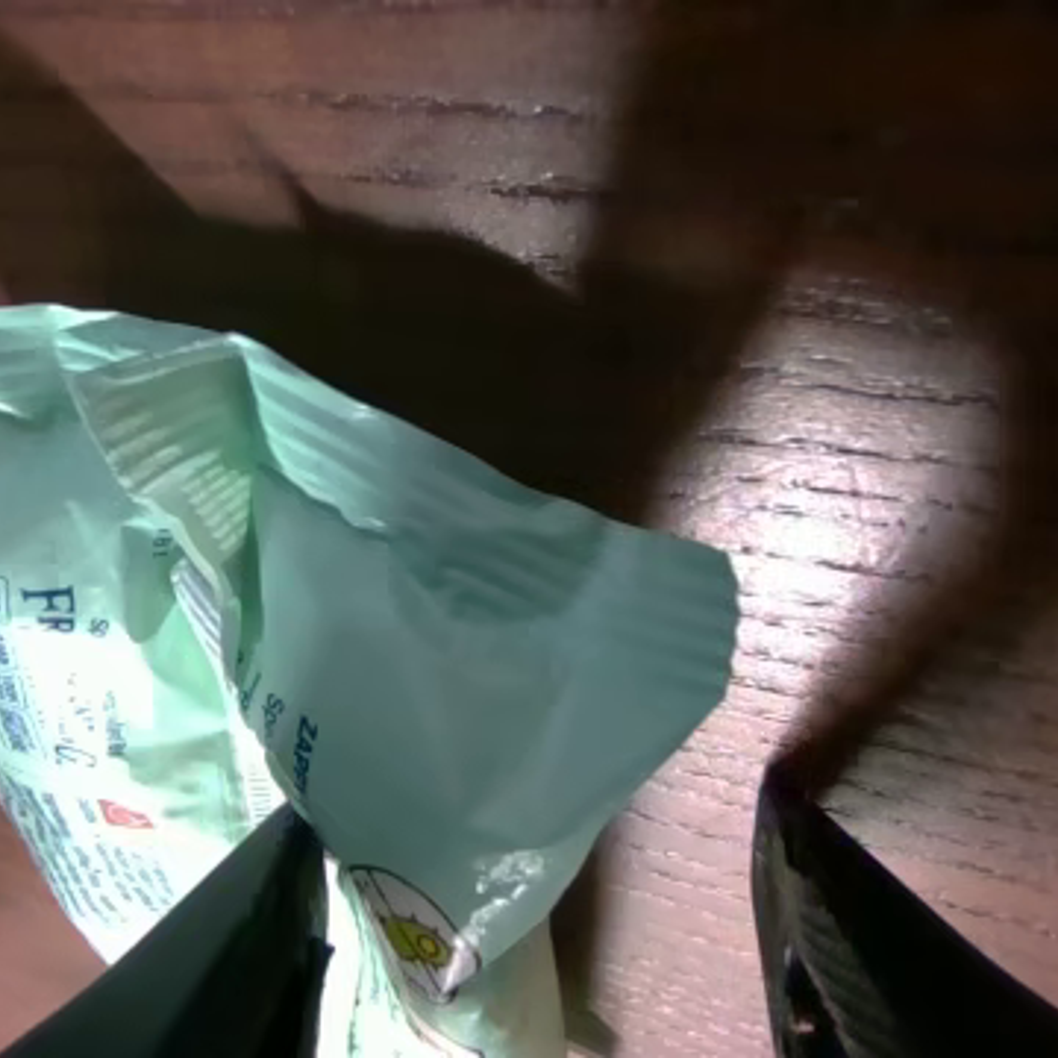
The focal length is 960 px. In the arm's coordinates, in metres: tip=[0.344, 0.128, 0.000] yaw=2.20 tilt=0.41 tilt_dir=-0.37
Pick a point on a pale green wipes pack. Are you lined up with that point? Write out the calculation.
Pale green wipes pack: at (180, 556)
Going straight down, the gripper lands at: (518, 874)
Offset right in the image ≈ -0.037 m
Offset up in the image ≈ 0.028 m
Image right, in the arm's axes = (cos(yaw), sin(yaw)) = (cos(2.20), sin(2.20)) = (-0.589, 0.808)
Image up, in the arm's axes = (-sin(yaw), cos(yaw)) = (-0.808, -0.589)
Move = offset right · image right + offset up · image up = -0.037 · (-0.589, 0.808) + 0.028 · (-0.808, -0.589) = (-0.001, -0.046) m
Goal = tip + move = (0.344, 0.128) + (-0.001, -0.046) = (0.343, 0.082) m
Distance to move = √((-0.001)² + (-0.046)²) = 0.046 m
Lined up (within 0.02 m)? 0.046 ≥ 0.02, so no
